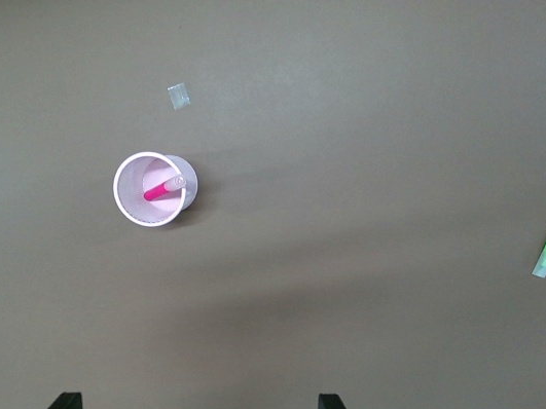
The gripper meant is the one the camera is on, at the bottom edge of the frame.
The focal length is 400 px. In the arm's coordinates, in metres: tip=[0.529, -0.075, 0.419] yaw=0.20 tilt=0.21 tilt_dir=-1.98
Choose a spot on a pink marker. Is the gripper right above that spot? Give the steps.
Pink marker: at (177, 182)
Where the gripper would land: (255, 218)
Offset right in the picture: about -0.085 m
Offset up in the picture: about 0.062 m
Picture right, in the arm's axes = (cos(yaw), sin(yaw)) = (cos(0.20), sin(0.20)) = (0.980, 0.199)
Picture up, in the arm's axes = (-sin(yaw), cos(yaw)) = (-0.199, 0.980)
Move = offset right * picture right + offset up * picture up = -0.085 * (0.980, 0.199) + 0.062 * (-0.199, 0.980) = (-0.096, 0.044) m
New position = tip + move = (0.529, -0.075) + (-0.096, 0.044) = (0.433, -0.031) m
Distance to move = sqrt((-0.096)^2 + 0.044^2) = 0.106 m
Lined up (within 0.02 m)? 0.106 >= 0.02, so no
